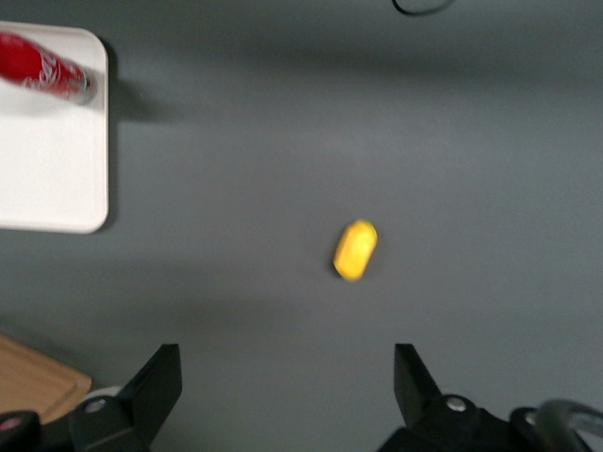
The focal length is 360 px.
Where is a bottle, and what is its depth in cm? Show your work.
Location: (30, 66)
Edge pixels: (38, 90), (50, 52)
Apparent span = √((50 − 38)² + (90 − 52)²) = 40 px
True span ≈ 4.4 cm
Distance from the camera = focal length × true span / apparent span = 360 × 4.4 / 40 = 39.6 cm
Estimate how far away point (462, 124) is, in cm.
52.0
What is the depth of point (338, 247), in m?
0.535
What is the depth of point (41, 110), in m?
0.487
